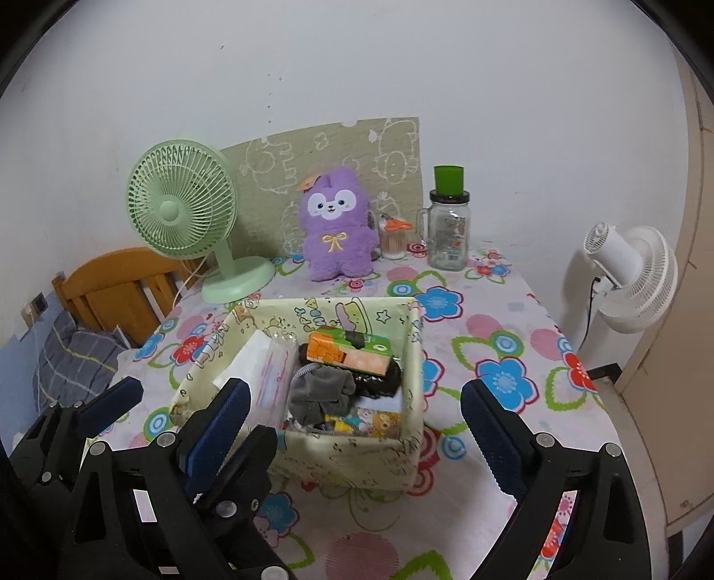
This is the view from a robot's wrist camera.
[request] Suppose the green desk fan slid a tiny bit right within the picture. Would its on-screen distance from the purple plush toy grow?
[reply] No.
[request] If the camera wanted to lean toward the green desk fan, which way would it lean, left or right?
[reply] Left.
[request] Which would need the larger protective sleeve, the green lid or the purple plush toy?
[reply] The purple plush toy.
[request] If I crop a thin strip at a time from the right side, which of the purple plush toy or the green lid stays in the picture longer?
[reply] The purple plush toy.
